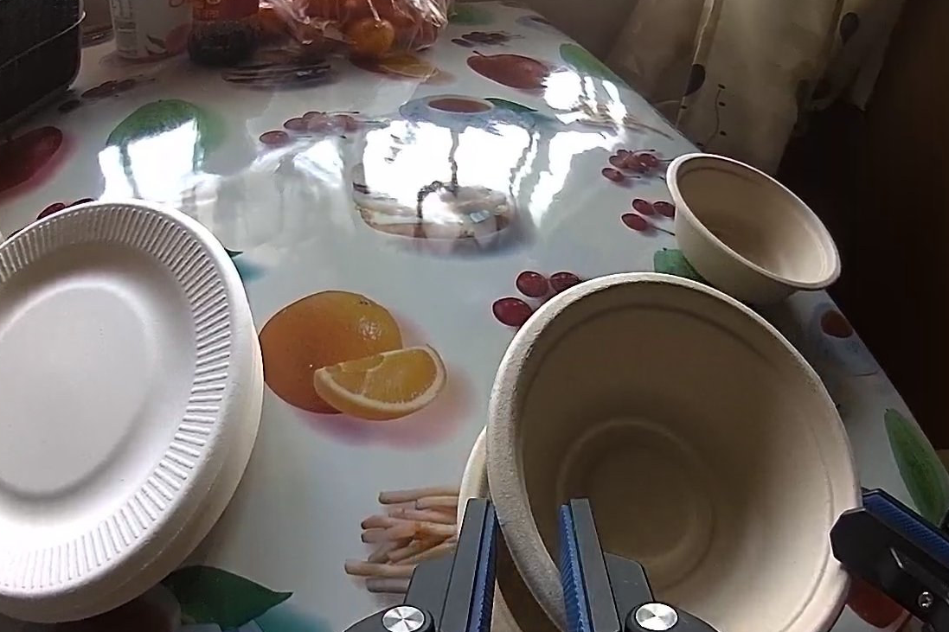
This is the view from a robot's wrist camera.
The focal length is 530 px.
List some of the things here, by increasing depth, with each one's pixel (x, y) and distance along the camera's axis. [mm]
orange fruit: [392, 385], 218 mm
orange fruit: [323, 329], 222 mm
orange fruit: [366, 36], 374 mm

